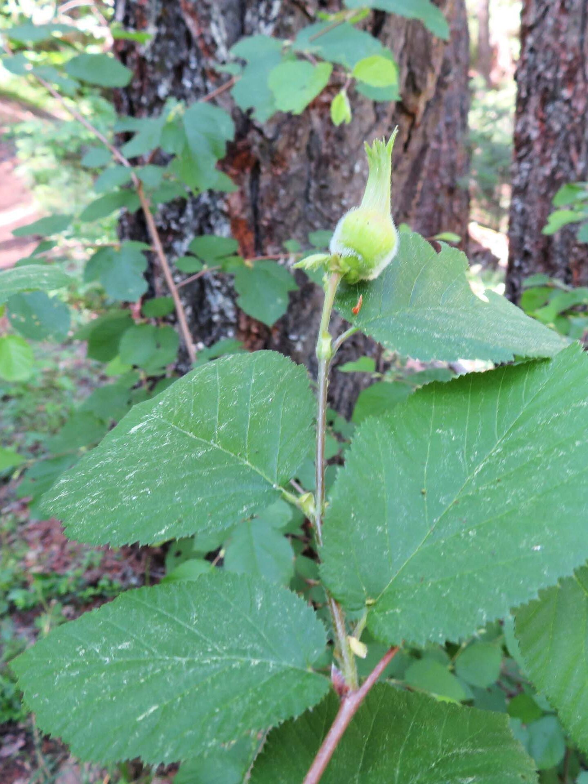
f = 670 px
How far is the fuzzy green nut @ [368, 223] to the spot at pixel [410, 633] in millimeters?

It's about 89mm.

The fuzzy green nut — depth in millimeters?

Its depth is about 153mm.

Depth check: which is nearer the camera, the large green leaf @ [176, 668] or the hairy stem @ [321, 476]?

The nearer one is the large green leaf.

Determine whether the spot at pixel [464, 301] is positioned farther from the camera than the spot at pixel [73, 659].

Yes

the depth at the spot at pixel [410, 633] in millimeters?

It's roughly 133mm from the lens.

